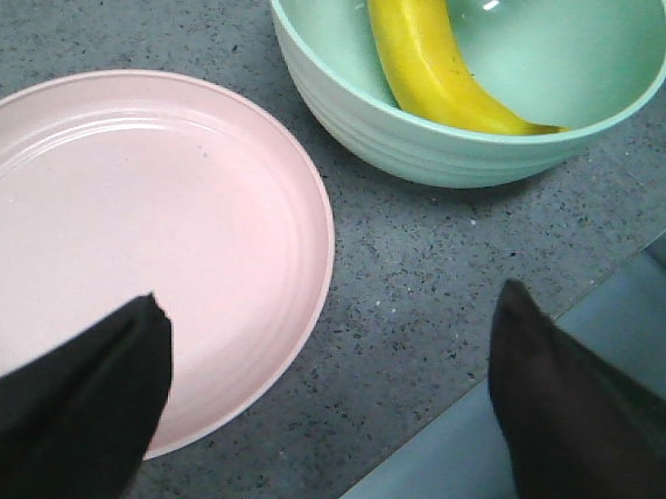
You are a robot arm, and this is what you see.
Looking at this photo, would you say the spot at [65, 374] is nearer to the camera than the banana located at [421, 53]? yes
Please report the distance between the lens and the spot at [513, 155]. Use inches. 9.3 inches
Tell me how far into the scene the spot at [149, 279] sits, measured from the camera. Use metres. 0.280 metres
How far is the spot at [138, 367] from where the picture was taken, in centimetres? 9.6 centimetres
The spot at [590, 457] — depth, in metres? 0.082 metres
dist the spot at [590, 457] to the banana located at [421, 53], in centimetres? 25.6 centimetres
